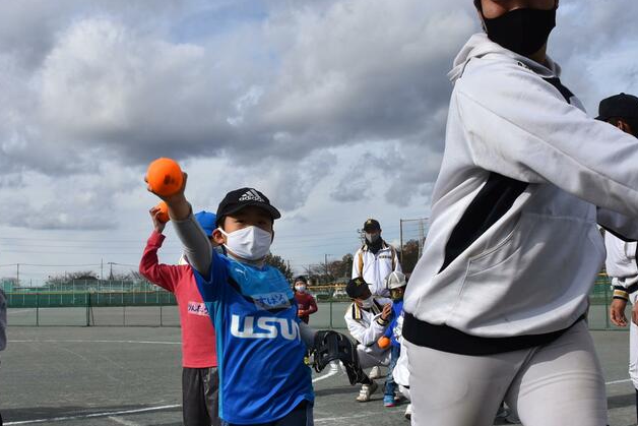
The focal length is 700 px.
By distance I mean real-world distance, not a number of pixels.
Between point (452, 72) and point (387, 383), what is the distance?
6340 millimetres

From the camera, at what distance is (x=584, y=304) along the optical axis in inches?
84.6

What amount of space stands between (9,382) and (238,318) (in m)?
8.70

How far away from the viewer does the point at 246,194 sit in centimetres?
367

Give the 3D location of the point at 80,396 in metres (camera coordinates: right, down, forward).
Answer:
(-3.15, 2.42, 9.35)

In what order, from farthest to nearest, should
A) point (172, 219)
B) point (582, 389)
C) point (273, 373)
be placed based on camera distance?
point (273, 373) → point (172, 219) → point (582, 389)

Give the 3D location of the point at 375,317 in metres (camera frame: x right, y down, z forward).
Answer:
(0.68, 1.25, 8.35)

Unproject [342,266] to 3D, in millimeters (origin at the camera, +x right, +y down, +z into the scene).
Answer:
(2467, 5540, 71893)

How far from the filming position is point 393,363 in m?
8.13

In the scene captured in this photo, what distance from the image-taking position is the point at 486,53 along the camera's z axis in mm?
2239

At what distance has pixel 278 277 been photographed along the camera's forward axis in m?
3.80

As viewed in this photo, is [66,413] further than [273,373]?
Yes

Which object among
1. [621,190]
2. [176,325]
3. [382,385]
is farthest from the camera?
[176,325]

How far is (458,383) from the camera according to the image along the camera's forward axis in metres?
2.17

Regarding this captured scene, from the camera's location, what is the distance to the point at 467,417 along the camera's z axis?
2.19 metres

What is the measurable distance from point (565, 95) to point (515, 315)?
76cm

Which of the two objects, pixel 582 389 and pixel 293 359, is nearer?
pixel 582 389

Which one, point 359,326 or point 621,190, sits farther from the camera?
point 359,326

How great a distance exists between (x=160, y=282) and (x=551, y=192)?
3.40 metres

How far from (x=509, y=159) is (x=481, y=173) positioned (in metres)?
0.16

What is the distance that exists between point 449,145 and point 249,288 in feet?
5.24

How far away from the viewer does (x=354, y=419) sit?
722 centimetres

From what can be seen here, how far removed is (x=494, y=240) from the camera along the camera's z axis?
206 cm
